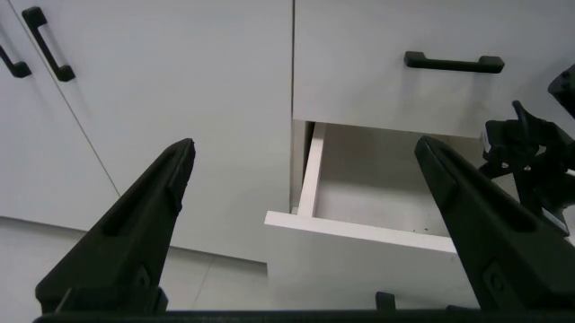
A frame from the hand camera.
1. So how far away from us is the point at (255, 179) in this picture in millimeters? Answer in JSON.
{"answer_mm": 510}
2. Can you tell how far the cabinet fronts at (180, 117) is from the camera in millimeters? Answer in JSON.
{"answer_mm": 450}
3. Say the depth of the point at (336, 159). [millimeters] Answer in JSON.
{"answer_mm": 599}
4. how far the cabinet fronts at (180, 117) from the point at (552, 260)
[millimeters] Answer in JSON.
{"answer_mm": 453}
